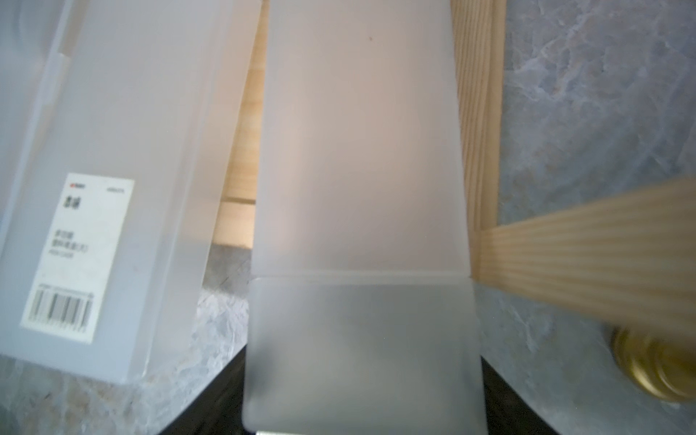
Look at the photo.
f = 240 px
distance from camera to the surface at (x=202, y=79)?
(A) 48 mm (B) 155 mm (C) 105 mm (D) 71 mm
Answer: C
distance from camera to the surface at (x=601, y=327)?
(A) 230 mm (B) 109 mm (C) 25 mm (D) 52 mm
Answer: B
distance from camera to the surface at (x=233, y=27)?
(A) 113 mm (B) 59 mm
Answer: A
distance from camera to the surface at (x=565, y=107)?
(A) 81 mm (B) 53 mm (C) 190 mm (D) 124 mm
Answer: D
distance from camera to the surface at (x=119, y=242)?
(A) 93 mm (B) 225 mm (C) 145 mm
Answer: A
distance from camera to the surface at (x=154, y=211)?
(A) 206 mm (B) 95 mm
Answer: B
